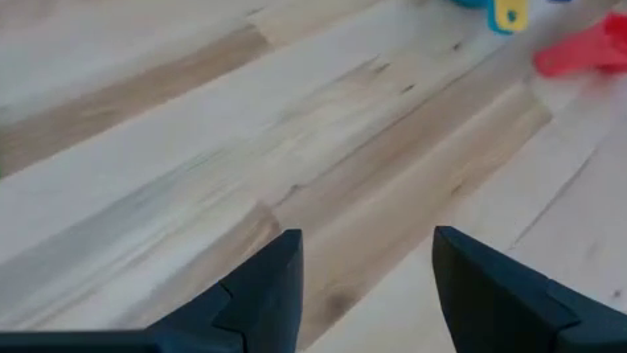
Operator: What's the distance to the point at column 404, row 296 from the camera position?
[A] 13.7 cm [B] 29.8 cm
Robot: B
Operator: How far away from the viewer does the point at column 175, row 156 sit?
[A] 28.9 cm [B] 8.1 cm [C] 15.3 cm [D] 54.8 cm
Robot: A
Operator: Is the point at column 340, row 233 out past 60 cm from the camera?
[A] Yes [B] No
Robot: B
Operator: Camera-to-point at column 621, row 4 range?
[A] 52.6 cm [B] 142.2 cm [C] 86.5 cm [D] 233.8 cm
Robot: A
Operator: Camera-to-point at column 225, row 340 range?
[A] 3.1 cm [B] 5.5 cm [C] 1.7 cm [D] 0.9 cm
Robot: B
